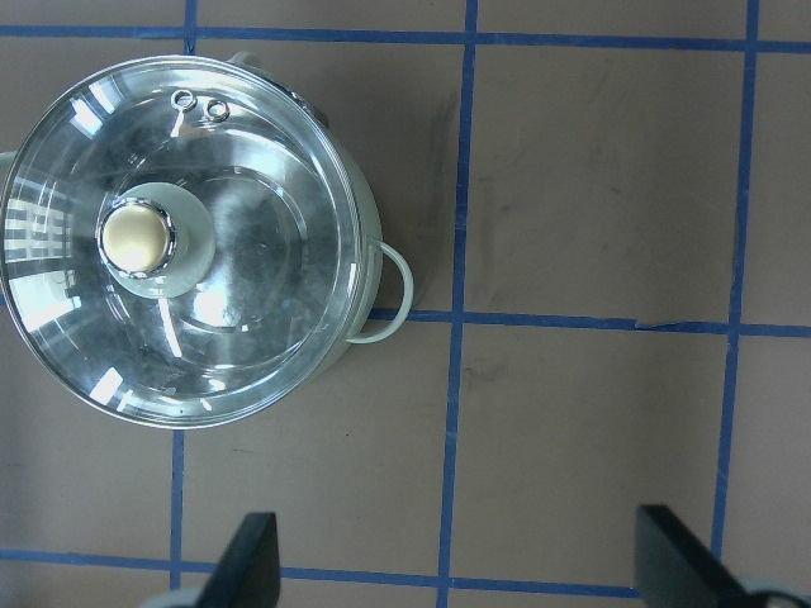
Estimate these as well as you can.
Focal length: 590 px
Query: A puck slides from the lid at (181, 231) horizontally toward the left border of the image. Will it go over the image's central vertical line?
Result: no
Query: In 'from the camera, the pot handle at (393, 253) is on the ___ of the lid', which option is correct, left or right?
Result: right
